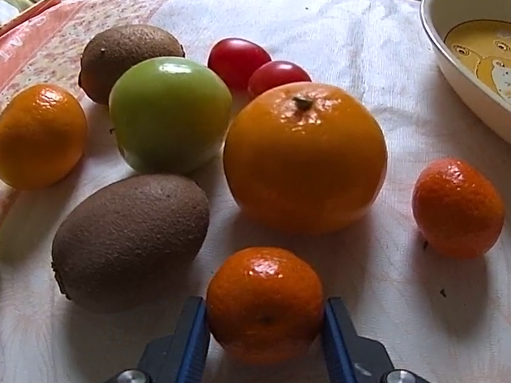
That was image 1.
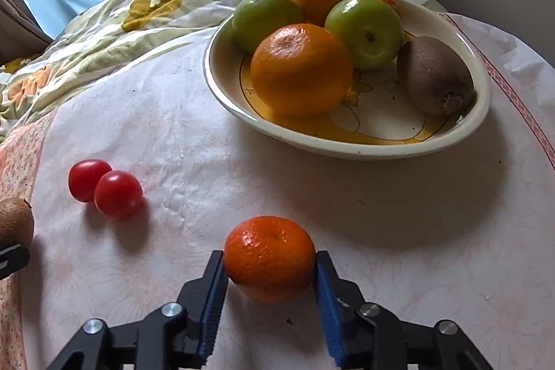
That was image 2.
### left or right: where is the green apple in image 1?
Left.

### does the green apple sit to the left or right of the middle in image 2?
Right.

